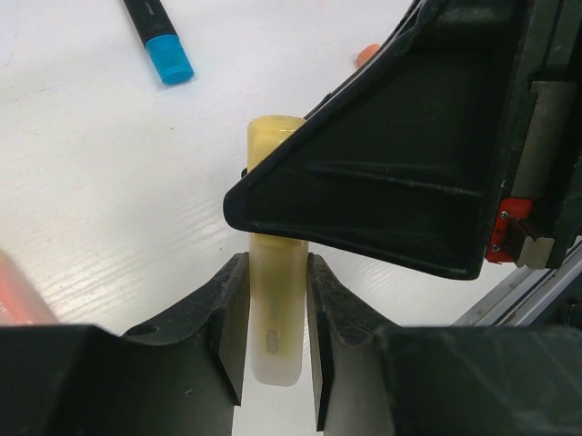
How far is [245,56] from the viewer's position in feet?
0.99

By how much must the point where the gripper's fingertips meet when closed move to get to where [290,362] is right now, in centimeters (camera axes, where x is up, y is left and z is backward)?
(-4.5, -0.4, -0.7)

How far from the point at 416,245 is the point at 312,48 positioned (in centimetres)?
28.1

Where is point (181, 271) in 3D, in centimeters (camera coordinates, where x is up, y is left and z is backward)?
(-3.4, 7.9, -25.0)

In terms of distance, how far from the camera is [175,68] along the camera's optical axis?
0.871ft

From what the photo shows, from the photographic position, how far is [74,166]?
242mm

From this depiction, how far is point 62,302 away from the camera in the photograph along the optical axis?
0.733 ft

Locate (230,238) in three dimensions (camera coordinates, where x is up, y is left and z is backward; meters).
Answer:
(-0.011, 0.047, -0.266)

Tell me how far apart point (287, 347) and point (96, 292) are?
149 mm

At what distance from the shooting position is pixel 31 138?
237mm

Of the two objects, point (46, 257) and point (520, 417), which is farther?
point (46, 257)

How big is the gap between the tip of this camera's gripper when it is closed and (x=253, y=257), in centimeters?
1.4

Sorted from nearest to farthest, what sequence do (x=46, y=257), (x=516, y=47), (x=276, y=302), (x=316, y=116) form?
(x=516, y=47) → (x=316, y=116) → (x=276, y=302) → (x=46, y=257)

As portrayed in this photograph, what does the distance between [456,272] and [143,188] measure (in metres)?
0.22

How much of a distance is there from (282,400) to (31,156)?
0.787 feet

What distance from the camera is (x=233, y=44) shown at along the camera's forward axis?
11.85 inches

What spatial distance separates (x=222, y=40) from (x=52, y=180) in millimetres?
173

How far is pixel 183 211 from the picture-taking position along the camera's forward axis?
0.851ft

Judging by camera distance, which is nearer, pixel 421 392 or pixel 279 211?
pixel 421 392

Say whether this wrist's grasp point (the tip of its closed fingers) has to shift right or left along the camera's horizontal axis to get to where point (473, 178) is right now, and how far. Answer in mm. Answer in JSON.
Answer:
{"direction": "right", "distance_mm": 52}

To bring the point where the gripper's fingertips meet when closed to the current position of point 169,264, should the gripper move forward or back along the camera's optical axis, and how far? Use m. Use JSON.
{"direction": "forward", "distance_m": 0.099}

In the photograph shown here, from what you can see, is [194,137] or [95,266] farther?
[194,137]

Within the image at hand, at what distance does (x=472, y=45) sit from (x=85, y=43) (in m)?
0.28

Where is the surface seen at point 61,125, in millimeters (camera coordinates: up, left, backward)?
(68, 161, -245)

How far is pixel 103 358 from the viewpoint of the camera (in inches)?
1.61

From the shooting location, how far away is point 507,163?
0.09m

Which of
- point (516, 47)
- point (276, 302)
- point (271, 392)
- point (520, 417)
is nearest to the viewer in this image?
point (520, 417)
